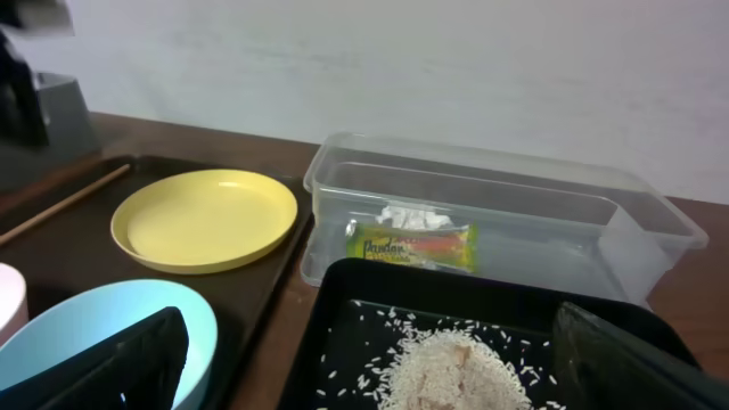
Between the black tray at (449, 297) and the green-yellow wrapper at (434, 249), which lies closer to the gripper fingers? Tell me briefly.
the black tray

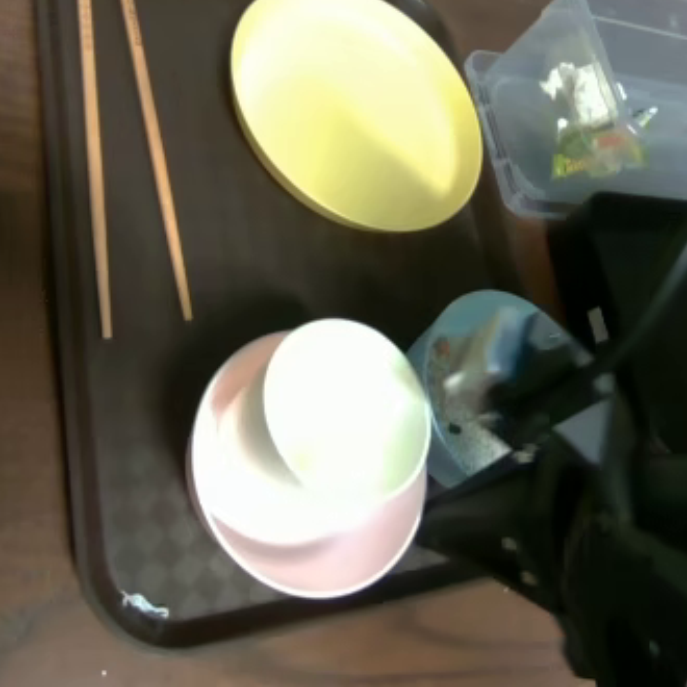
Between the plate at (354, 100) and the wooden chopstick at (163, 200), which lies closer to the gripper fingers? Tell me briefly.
the wooden chopstick

